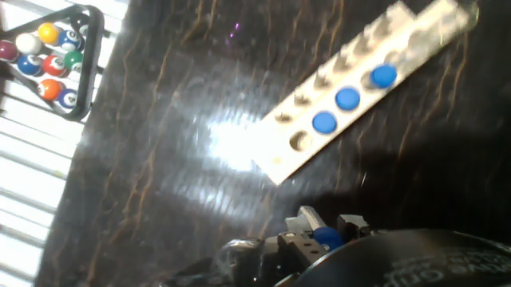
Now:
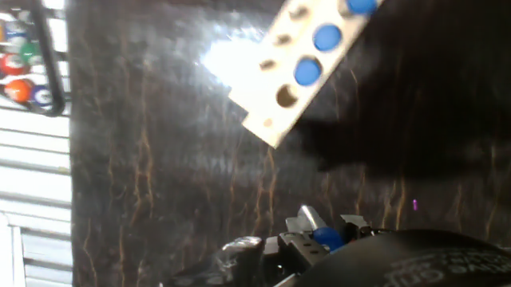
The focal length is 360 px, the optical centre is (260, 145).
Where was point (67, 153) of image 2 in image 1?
[70, 158]
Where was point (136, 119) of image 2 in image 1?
[150, 140]
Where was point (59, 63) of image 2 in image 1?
[95, 75]
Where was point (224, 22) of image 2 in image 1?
[256, 78]
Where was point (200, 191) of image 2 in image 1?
[189, 223]
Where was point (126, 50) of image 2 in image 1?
[161, 79]
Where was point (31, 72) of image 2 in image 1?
[67, 77]
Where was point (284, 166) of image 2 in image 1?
[276, 215]
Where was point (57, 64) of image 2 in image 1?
[93, 76]
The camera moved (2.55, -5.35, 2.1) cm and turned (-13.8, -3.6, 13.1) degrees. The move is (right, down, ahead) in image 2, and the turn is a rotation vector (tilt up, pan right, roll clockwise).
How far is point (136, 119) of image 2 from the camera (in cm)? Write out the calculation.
Same point in image 1: (150, 140)
Lens distortion: small
Without the rotation = (150, 140) rotated by (13.8, 3.6, -13.1) degrees = (164, 76)
Shift in y = 76 - 119 = -43 px
Pixels from centre = 76 - 145 = -69 px
Depth = (focal length * move down - pixels from centre * move ahead) / shift = (360 * (-5.35) - (-69) * 2.1) / (-43) = (-1926 - (-144.9)) / (-43) = -1781.1 / (-43) = 41.4 cm
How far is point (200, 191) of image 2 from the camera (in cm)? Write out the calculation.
Same point in image 1: (189, 223)
Lens distortion: small
Without the rotation = (189, 223) rotated by (13.8, 3.6, -13.1) degrees = (223, 146)
Shift in y = 146 - 191 = -45 px
Pixels from centre = 146 - 145 = 1 px
Depth = (focal length * move down - pixels from centre * move ahead) / shift = (360 * (-5.35) - 1 * 2.1) / (-45) = (-1926 - 2.1) / (-45) = -1928.1 / (-45) = 42.8 cm
